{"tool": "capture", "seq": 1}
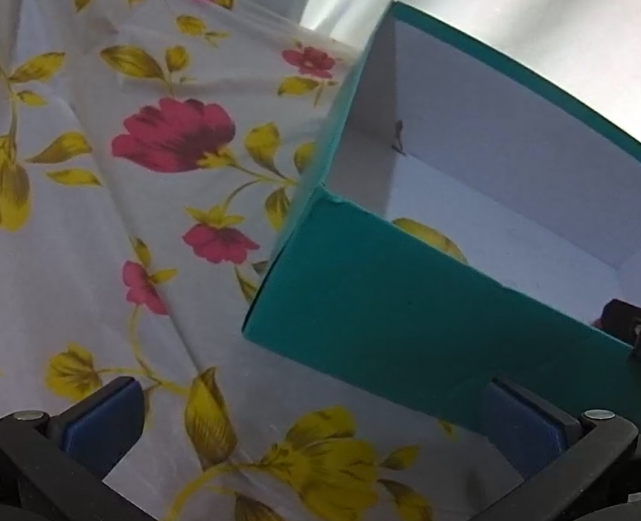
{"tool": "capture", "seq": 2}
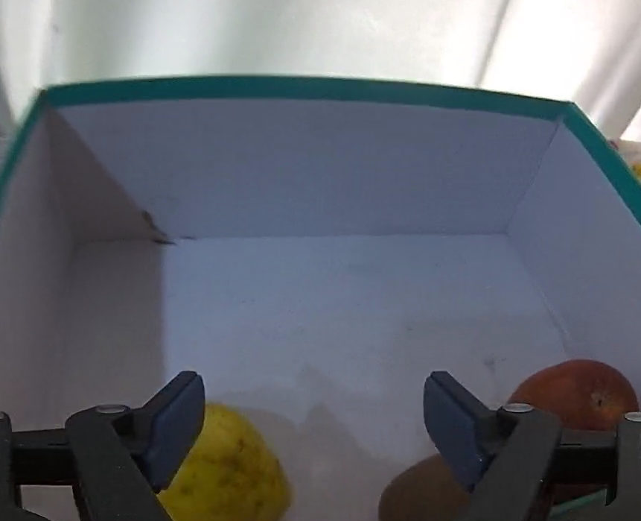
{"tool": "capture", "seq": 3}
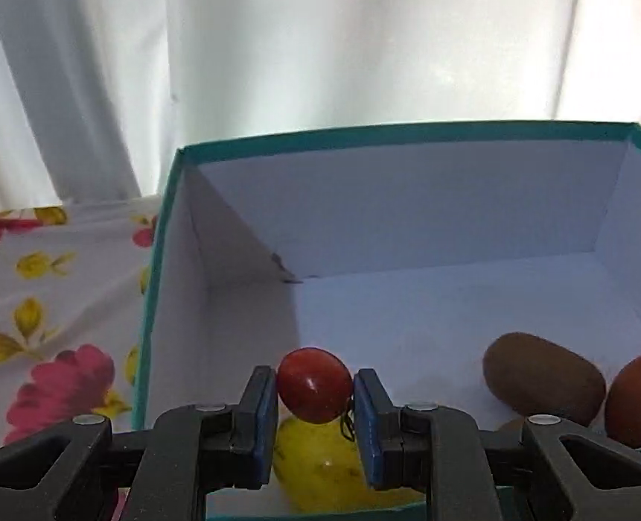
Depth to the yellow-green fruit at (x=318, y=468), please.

Roughly 8.3 inches

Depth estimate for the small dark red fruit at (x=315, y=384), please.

Roughly 5.4 inches

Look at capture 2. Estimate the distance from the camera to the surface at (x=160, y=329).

Roughly 10.9 inches

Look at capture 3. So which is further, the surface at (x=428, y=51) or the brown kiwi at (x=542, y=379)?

The surface at (x=428, y=51)

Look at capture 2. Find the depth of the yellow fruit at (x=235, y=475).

Roughly 7.3 inches

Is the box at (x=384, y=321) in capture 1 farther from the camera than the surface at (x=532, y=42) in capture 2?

No

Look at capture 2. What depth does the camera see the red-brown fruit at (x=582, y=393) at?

Roughly 8.7 inches

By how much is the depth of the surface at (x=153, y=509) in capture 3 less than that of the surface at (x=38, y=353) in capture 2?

6.3 inches

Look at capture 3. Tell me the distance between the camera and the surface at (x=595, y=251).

Roughly 14.7 inches

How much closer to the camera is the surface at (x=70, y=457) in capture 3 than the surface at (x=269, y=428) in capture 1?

6.7 inches

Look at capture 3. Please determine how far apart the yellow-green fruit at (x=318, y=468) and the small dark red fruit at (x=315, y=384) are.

Roughly 3.6 inches

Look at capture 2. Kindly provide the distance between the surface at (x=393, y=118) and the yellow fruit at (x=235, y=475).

Roughly 7.4 inches

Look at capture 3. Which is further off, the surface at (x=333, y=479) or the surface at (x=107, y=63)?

The surface at (x=107, y=63)

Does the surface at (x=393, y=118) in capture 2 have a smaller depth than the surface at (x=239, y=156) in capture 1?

Yes

